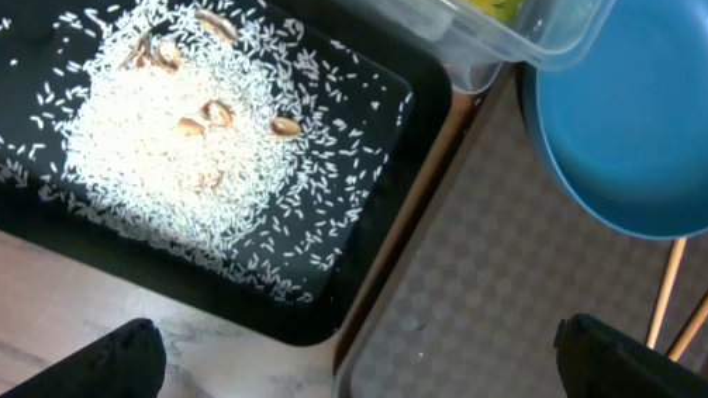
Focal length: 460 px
- which farther point (x=707, y=176) or point (x=80, y=123): point (x=707, y=176)
- Euclidean point (x=645, y=231)–point (x=183, y=369): 31cm
- point (x=707, y=176) to point (x=20, y=318) straight line: 47cm
- viewer distance to point (x=183, y=369): 30cm
- range to point (x=224, y=118): 28cm
- measured distance point (x=224, y=118) to point (x=80, y=123): 8cm
- point (x=482, y=100) depth estimate: 31cm
